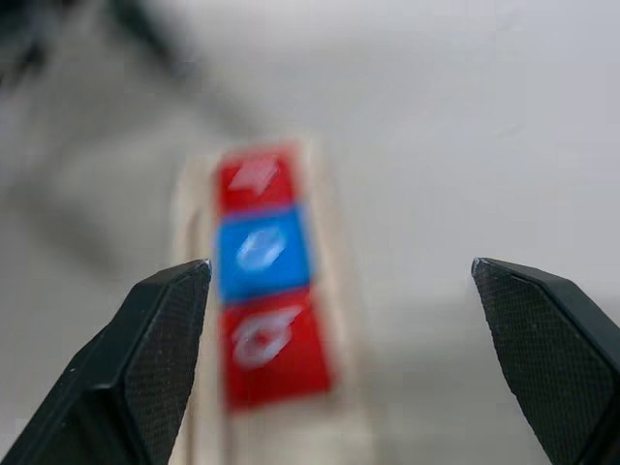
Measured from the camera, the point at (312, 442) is 10.8cm away.
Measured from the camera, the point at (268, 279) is 12.8cm away.
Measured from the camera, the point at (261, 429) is 11.0cm away.
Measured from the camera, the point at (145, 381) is 6.3cm away.
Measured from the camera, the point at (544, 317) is 7.3cm away.
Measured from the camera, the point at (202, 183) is 16.4cm away.
